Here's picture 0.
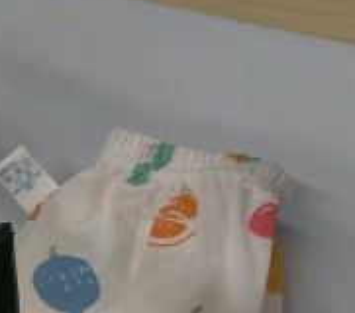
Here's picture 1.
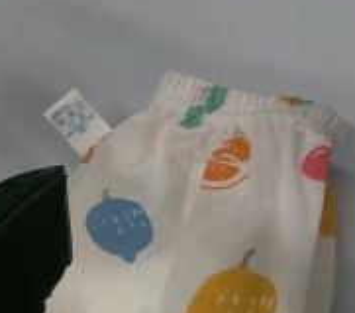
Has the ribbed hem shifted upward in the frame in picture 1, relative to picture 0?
Yes.
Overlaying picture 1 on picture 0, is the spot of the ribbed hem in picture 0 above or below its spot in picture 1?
Below.
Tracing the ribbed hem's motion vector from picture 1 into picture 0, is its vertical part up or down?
Down.
